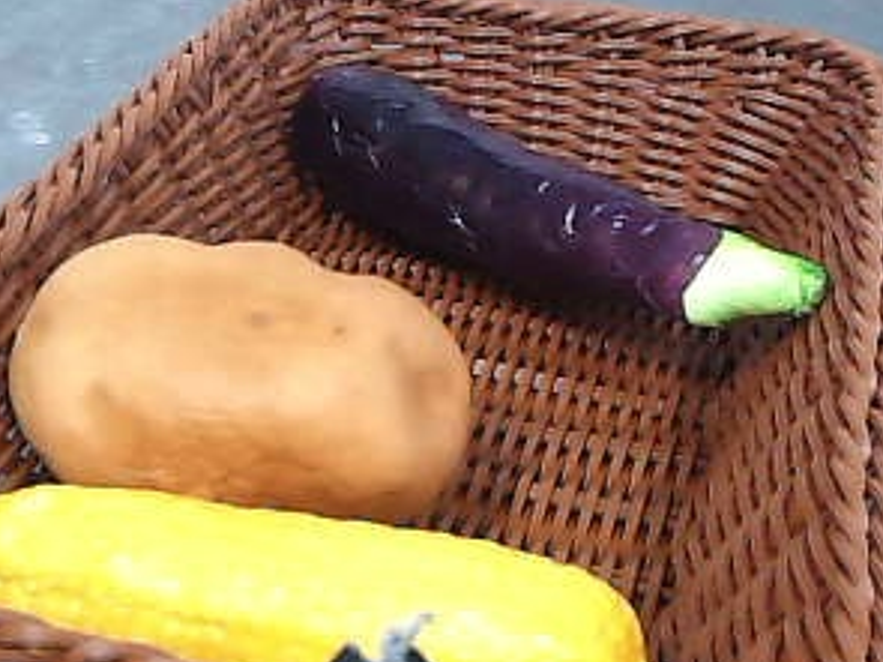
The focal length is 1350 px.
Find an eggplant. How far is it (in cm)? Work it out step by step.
Pixel: (393, 157)
Edges: (520, 288), (575, 164)
Size in the image = sqrt((575 - 520)^2 + (288 - 164)^2) = 136 px
Actual size: about 3.4 cm
Distance from the camera = focal length * actual size / size in the image = 1350 * 3.4 / 136 = 33.8 cm
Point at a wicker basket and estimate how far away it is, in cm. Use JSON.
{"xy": [719, 471], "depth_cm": 29.4}
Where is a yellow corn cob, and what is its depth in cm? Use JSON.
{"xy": [228, 585], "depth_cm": 22.4}
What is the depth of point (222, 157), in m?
0.365
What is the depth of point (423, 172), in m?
0.354
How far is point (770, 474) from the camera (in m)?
0.266
